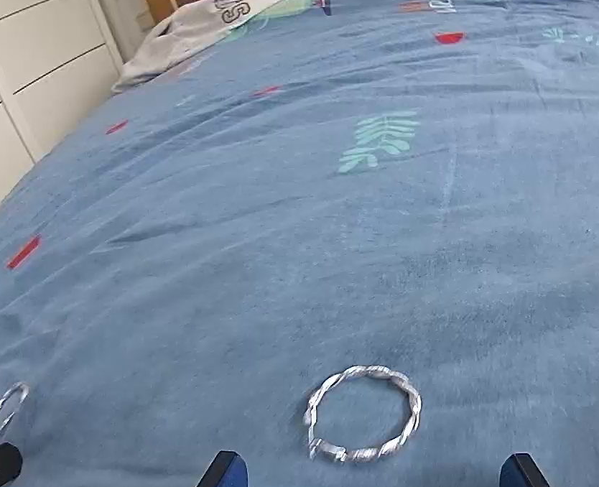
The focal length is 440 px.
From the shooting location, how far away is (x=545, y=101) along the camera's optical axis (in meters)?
0.303

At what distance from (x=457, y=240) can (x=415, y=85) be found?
0.249 metres

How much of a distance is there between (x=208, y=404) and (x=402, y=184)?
0.157m

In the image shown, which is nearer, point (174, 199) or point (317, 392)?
point (317, 392)

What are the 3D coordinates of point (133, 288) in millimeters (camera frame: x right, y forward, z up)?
(-96, 245, -22)

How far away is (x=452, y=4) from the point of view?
31.27 inches

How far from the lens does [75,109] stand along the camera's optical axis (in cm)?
150.9

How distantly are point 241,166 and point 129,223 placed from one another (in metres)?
0.095

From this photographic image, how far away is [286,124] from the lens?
385 mm

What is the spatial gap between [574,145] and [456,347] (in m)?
0.180

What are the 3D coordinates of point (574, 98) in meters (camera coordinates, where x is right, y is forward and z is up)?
(0.214, 0.299, 0.133)

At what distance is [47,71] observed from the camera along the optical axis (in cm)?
136.3

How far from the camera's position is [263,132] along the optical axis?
1.261 ft

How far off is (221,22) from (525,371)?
48.55 inches

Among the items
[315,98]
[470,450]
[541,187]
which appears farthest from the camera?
[315,98]

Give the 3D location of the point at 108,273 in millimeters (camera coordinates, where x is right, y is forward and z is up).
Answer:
(-126, 272, -14)

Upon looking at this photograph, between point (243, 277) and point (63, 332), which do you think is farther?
point (63, 332)

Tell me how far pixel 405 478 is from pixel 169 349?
0.401ft

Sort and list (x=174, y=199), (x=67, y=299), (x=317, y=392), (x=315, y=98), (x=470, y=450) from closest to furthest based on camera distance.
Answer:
(x=470, y=450), (x=317, y=392), (x=67, y=299), (x=174, y=199), (x=315, y=98)

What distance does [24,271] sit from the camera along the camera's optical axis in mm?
345

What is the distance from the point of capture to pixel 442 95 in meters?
0.352

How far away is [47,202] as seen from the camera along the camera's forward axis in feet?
1.677
